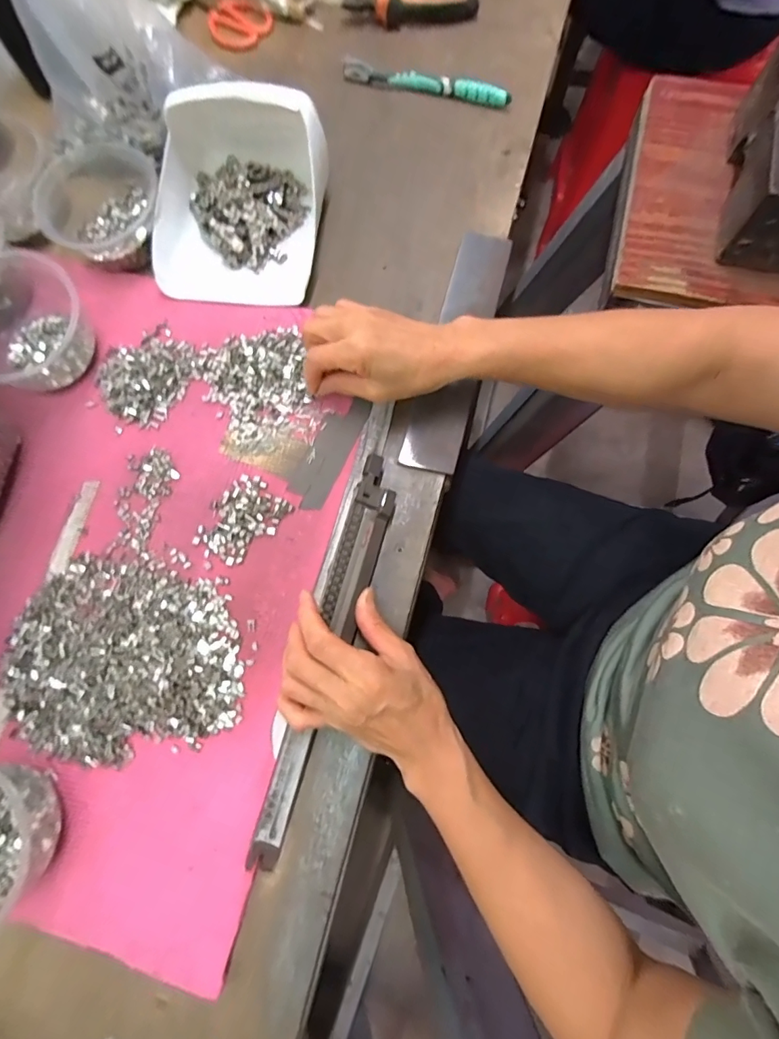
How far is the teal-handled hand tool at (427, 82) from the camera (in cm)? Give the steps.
Edges: (342, 68), (511, 99)
Actual size across the line of sight ≈ 18.7 cm
Apparent size = sqrt((511 - 342)^2 + (99 - 68)^2) = 172 px
Focal length ≈ 470 px
Depth = focal length * actual size / apparent size = 470 * 18.7 / 172 = 51.1 cm
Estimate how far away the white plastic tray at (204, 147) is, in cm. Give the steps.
Edges: (241, 80), (241, 305)
Actual size across the line of sight ≈ 20.6 cm
Apparent size = 305 - 80 = 225 px
Depth = focal length * actual size / apparent size = 470 * 20.6 / 225 = 43.0 cm
